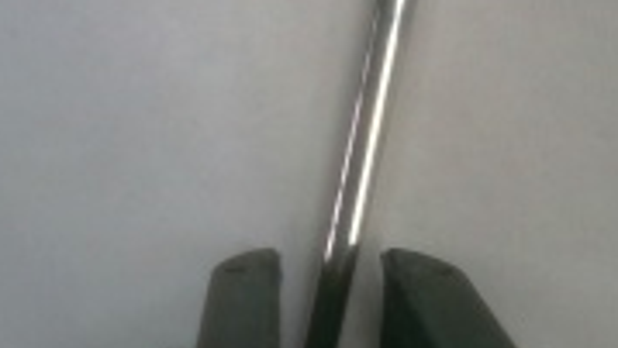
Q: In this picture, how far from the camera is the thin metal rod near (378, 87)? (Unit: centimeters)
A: 11.5 centimeters
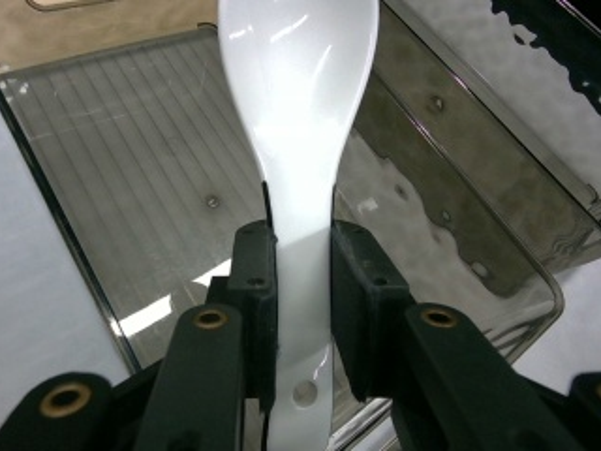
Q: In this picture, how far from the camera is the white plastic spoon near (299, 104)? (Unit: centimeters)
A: 8.9 centimeters
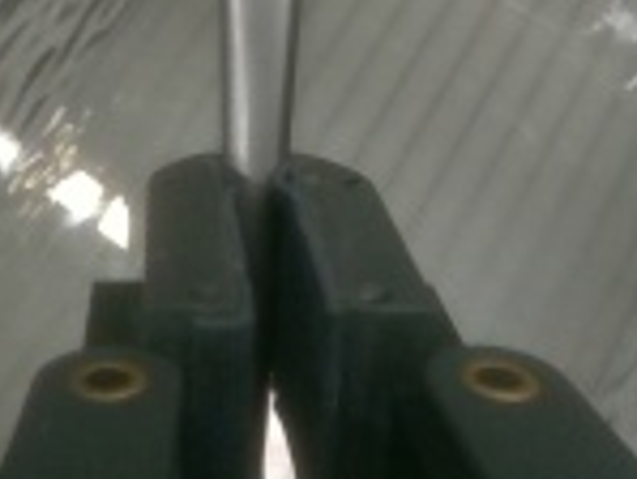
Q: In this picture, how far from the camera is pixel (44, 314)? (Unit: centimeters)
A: 21.1 centimeters
